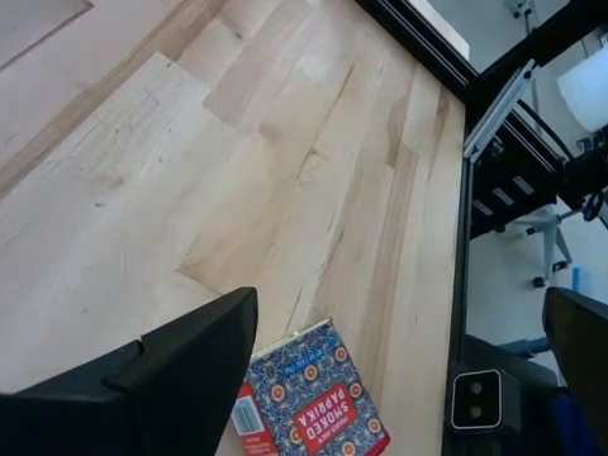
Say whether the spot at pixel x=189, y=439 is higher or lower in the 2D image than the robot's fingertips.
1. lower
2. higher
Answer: 1
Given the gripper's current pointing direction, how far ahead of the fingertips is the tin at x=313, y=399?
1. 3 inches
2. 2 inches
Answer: 1
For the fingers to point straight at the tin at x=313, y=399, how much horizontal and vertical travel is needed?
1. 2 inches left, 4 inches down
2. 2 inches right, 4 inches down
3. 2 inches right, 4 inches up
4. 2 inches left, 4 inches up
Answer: 1
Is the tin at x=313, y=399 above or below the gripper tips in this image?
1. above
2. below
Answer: 2
